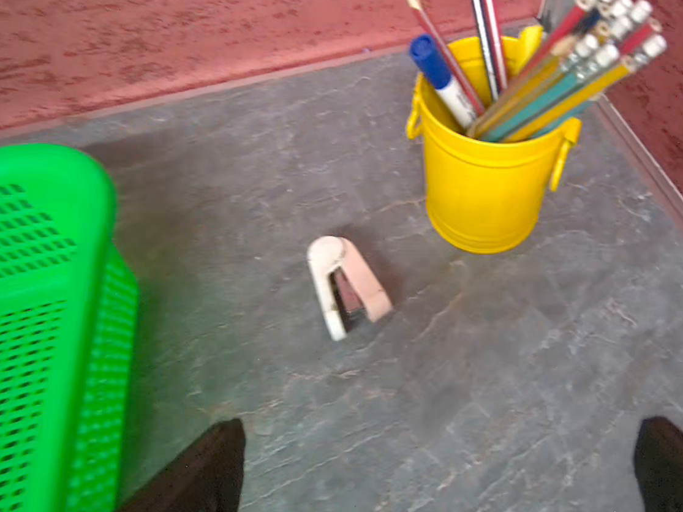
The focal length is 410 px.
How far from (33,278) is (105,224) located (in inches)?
5.53

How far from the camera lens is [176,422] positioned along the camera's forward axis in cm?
29.6

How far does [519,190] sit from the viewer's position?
23.5 centimetres

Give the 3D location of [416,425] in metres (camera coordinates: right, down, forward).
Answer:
(0.049, 0.097, 0.262)

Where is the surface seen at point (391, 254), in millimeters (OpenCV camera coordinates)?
(40, -2, 320)

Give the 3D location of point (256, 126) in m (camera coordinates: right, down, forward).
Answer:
(-0.078, -0.118, 0.415)

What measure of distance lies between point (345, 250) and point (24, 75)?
37.4 centimetres

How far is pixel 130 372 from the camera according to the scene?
1.020ft

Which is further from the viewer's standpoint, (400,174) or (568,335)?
(400,174)

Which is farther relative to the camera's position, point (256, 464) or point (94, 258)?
point (256, 464)

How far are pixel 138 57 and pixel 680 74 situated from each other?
516mm

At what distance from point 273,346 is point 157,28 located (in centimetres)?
31.8

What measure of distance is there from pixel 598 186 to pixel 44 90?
0.539 meters

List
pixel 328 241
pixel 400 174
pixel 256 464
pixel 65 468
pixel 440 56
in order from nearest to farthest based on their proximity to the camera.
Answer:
pixel 65 468 < pixel 440 56 < pixel 256 464 < pixel 328 241 < pixel 400 174

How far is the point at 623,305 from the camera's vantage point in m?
0.261

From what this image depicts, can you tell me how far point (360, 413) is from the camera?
273mm

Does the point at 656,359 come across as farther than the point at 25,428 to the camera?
No

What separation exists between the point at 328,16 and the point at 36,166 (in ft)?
0.931

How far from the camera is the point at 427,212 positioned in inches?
12.92

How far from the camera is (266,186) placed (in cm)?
37.6

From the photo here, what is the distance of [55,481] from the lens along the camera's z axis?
198mm

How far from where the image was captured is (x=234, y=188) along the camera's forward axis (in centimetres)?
38.2

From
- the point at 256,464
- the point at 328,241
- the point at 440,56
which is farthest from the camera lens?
the point at 328,241
